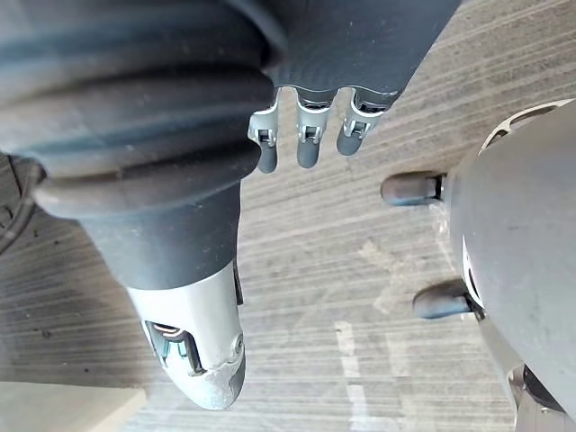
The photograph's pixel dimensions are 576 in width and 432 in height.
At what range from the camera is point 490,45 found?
483mm

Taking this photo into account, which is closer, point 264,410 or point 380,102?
point 380,102

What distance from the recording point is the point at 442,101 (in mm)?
518

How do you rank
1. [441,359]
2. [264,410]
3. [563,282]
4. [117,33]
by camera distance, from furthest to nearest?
1. [264,410]
2. [441,359]
3. [563,282]
4. [117,33]

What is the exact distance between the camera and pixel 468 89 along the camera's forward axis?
0.50 meters

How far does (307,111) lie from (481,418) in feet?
2.52

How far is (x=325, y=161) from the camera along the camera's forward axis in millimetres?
606

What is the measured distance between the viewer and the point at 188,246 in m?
0.06

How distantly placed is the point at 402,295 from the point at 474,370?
0.21 meters

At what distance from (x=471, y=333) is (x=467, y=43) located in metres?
0.56

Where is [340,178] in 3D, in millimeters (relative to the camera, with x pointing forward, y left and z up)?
(600, -133, 104)

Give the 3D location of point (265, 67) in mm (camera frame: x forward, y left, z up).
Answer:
(62, 3, 36)

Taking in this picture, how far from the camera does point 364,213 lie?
593 millimetres

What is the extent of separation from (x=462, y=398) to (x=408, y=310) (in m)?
0.22

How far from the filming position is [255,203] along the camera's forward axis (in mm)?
683

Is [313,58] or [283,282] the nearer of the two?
[313,58]

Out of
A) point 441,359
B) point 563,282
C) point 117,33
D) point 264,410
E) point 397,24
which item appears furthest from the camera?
point 264,410

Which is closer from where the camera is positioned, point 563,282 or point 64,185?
point 64,185

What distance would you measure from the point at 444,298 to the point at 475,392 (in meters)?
0.24

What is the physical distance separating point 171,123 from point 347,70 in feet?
0.22

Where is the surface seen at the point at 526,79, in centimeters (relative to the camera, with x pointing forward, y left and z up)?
(47.3, -43.5, 25.7)

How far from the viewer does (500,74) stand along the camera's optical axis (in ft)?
1.59

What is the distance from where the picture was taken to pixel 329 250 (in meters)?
0.63
